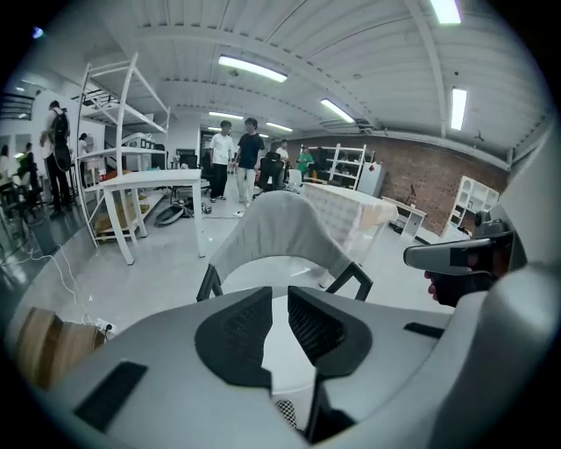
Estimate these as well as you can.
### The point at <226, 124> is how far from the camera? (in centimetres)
~226.4 centimetres

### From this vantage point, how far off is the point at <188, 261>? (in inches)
~44.4 inches

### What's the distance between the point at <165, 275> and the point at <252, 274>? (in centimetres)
~80.9 centimetres

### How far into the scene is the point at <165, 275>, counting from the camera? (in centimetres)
~92.0 centimetres

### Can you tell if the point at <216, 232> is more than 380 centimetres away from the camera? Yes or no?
no

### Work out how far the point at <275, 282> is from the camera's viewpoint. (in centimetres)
~113.0 centimetres

